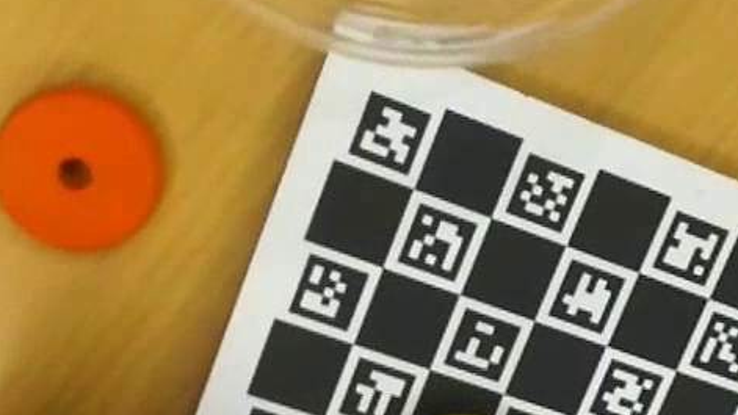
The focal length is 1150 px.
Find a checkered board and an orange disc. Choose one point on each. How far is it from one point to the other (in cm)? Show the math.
Checkered board: pixel (517, 273), depth ≈ 27.7 cm
Orange disc: pixel (79, 163), depth ≈ 25.9 cm
Gap in the image plane ≈ 10.3 cm
Depth gap = 27.7 - 25.9 = 1.8 cm
Total distance = √(gap in the image plane² + depth gap²) = √(10.3² + 1.8²) = 10.5 cm
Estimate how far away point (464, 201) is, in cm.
27.0
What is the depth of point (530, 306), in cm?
28.0
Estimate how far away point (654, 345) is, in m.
0.29
